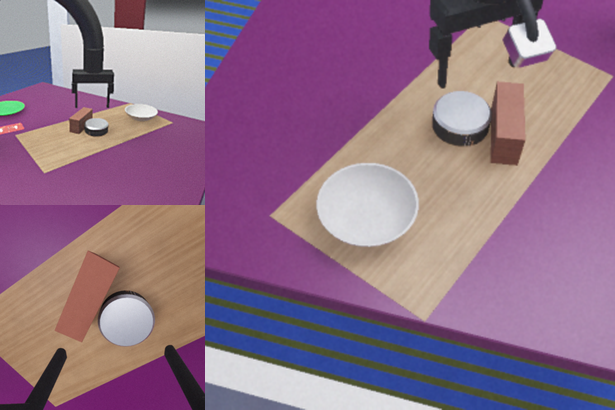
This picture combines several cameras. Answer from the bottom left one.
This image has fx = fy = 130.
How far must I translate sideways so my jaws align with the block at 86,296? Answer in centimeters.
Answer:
Left: 3.4 centimeters.
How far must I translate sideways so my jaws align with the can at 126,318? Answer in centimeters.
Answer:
Right: 1.6 centimeters.
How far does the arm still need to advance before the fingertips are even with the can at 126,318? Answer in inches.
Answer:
About 2.4 inches.
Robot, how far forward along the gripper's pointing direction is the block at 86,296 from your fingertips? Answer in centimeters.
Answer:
About 4.3 centimeters.
